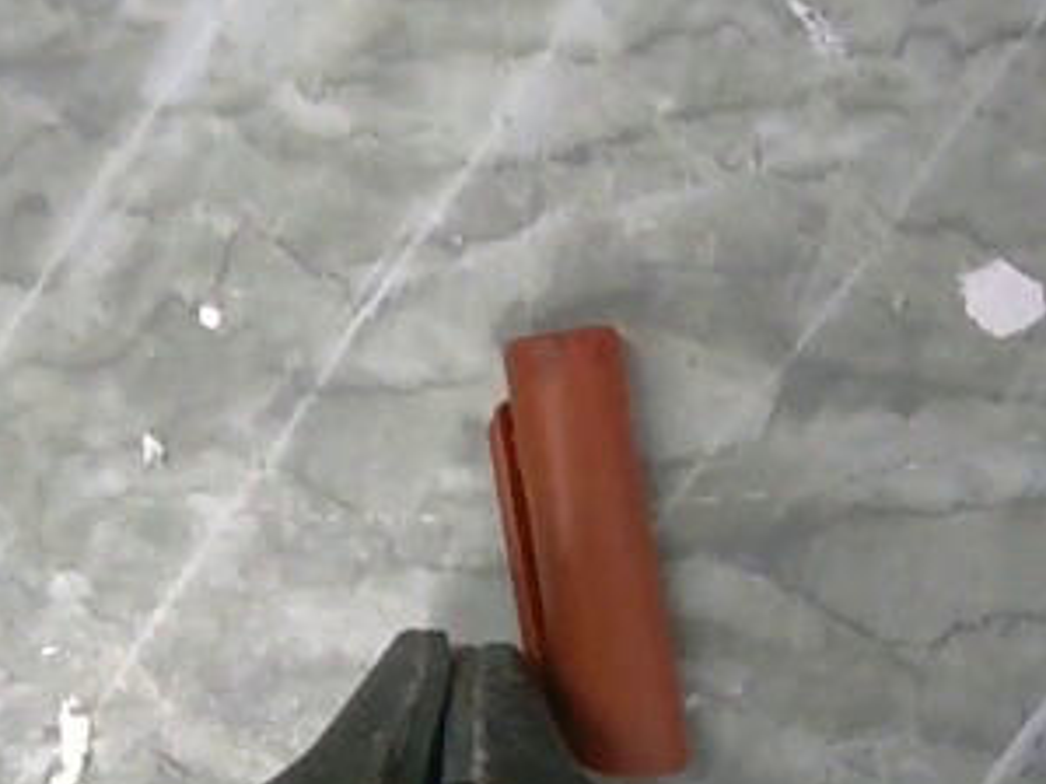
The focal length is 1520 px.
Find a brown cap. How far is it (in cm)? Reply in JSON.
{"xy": [568, 463], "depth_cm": 14.0}
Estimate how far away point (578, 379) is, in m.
0.139
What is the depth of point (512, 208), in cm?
14.5
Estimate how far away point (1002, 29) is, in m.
0.136
